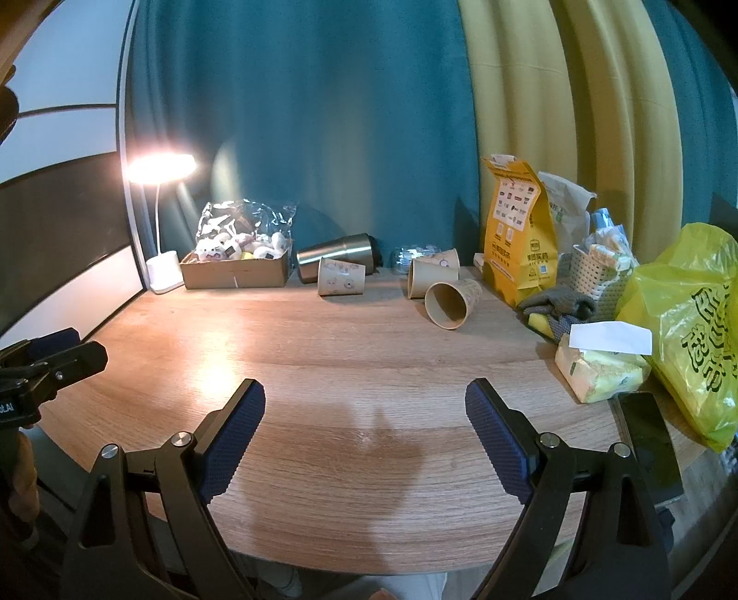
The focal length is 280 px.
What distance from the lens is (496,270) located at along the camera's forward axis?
1.686 ft

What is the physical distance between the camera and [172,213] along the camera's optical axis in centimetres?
56.8

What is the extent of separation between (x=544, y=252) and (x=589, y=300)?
0.447ft

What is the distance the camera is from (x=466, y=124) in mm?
504

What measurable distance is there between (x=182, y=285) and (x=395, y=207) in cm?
54.6

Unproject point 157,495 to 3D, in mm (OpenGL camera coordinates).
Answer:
(-201, -185, -170)

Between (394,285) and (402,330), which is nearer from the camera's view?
(402,330)

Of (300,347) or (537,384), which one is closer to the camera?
(537,384)

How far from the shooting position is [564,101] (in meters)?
0.396

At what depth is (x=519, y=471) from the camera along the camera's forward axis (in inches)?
2.44

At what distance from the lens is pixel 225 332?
427 millimetres

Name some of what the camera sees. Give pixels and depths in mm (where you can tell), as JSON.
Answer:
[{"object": "steel tumbler", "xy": [339, 255], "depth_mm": 561}, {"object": "orange bag", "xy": [519, 231], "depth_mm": 411}, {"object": "tissue pack", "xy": [599, 364], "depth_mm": 241}, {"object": "phone", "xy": [648, 443]}, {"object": "yellow plastic bag", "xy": [692, 323]}, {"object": "basket", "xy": [597, 277], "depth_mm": 343}]

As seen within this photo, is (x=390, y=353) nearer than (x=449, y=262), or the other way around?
(x=390, y=353)

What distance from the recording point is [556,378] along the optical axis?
0.979ft

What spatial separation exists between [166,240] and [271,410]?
59.4 cm

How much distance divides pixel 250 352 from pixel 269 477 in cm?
20.4

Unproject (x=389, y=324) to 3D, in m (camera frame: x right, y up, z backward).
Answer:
(0.037, -0.034, -0.444)

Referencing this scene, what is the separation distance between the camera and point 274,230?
0.607 metres
